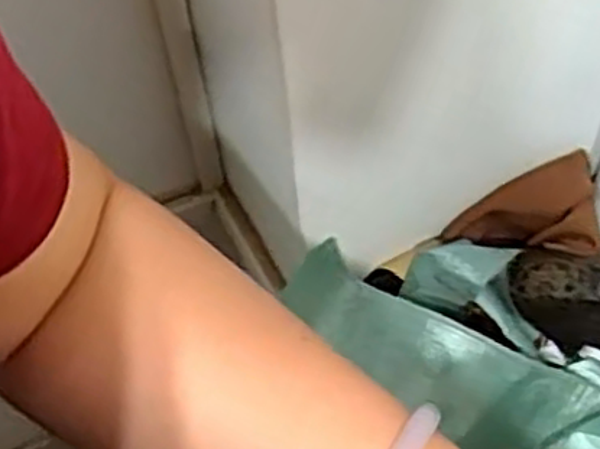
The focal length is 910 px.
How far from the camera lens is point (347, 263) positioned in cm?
63.1

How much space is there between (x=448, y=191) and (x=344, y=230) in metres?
0.077

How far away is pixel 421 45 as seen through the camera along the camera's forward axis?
0.492 m

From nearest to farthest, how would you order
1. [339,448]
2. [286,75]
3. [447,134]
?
1. [339,448]
2. [286,75]
3. [447,134]

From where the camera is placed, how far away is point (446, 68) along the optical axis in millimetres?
511

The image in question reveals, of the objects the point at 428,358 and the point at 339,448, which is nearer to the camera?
the point at 339,448

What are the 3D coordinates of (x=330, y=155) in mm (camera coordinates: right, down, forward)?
(18, -40, 537)

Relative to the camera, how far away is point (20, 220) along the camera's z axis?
1.081ft

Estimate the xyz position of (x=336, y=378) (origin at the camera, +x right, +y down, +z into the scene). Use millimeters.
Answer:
(16, 67, 395)

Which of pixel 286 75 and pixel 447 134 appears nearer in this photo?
pixel 286 75

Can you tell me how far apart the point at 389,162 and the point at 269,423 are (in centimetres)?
22.6

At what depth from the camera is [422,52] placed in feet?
1.627

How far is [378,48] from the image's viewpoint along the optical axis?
487mm

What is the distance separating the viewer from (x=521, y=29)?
563 mm

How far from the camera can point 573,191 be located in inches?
24.68

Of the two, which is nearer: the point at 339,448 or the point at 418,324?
the point at 339,448

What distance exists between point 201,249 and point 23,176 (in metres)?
0.113

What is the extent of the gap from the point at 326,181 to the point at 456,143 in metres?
0.087

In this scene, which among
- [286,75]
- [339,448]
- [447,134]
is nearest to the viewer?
[339,448]

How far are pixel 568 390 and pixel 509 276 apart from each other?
9.8cm

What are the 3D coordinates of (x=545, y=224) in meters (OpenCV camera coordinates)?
(0.177, 0.000, 0.644)

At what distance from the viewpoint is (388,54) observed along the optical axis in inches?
19.37

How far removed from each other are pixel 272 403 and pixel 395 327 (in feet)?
0.780
